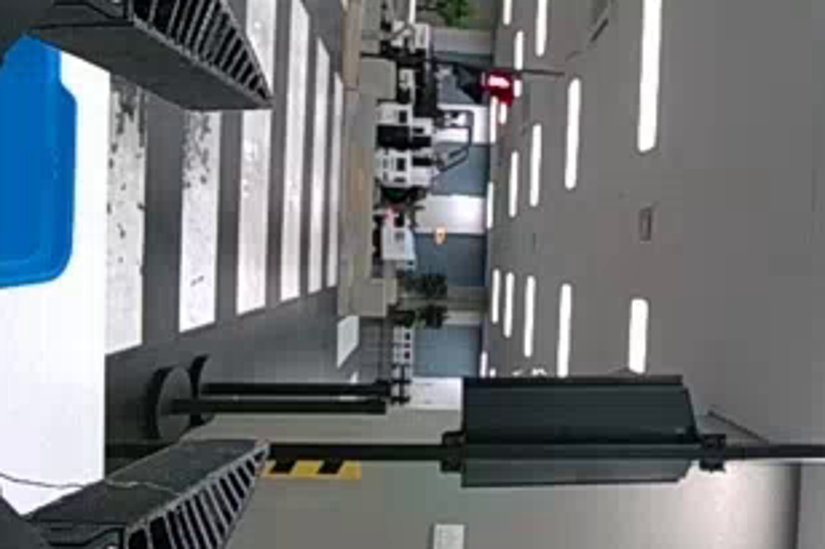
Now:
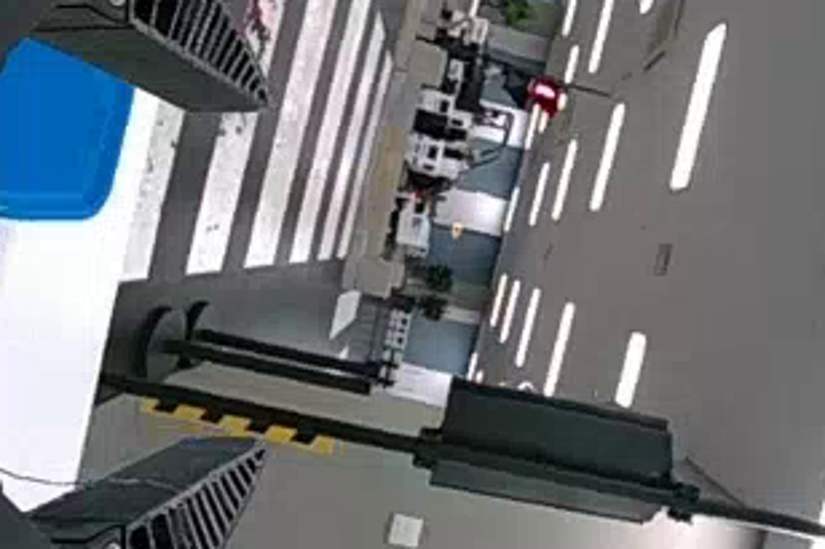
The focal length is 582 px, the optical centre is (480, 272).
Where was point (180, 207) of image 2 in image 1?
[160, 268]
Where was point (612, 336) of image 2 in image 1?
[613, 307]
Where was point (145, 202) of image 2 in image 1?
[124, 268]
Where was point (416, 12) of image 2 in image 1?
[355, 29]
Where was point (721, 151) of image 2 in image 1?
[681, 104]
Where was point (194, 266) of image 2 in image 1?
[186, 322]
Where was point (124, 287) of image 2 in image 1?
[117, 357]
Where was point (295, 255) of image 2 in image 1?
[286, 292]
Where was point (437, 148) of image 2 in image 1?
[405, 159]
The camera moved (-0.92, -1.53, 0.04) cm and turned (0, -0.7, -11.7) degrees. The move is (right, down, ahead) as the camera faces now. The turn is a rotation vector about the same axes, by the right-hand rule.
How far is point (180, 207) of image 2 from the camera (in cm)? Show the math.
Match in image 1: (160, 268)
Lens distortion: small
Without the rotation = (160, 268) rotated by (0, 0.7, 11.7) degrees = (177, 204)
Parallax in x = 177 - 180 = -3 px, too small to triangulate
Depth by eye ≈ 219.4 cm
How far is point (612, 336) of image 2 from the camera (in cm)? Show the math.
Match in image 1: (613, 307)
Lens distortion: small
Without the rotation = (613, 307) rotated by (0, 0.7, 11.7) degrees = (611, 334)
Parallax in y = 334 - 336 = -2 px, too small to triangulate
Depth by eye ≈ 500.1 cm
